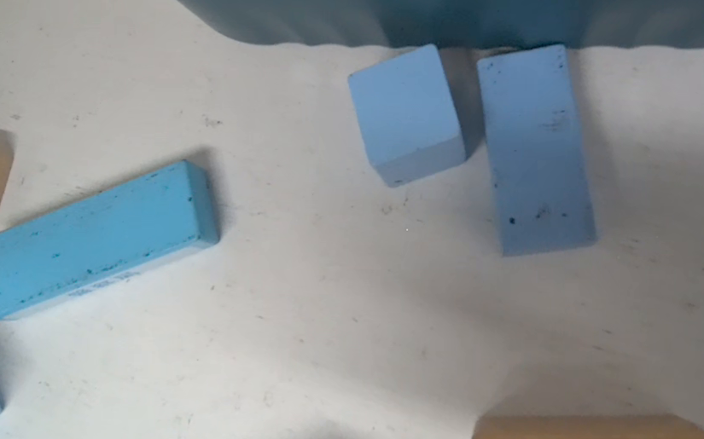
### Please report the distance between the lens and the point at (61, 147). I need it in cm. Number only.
23.5

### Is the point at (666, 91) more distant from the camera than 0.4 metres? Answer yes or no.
No.

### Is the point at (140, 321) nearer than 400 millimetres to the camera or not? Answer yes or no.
Yes.

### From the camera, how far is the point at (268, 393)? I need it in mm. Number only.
200

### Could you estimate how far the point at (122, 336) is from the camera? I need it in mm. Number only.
216

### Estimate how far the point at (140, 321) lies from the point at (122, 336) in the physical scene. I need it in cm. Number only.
0.8

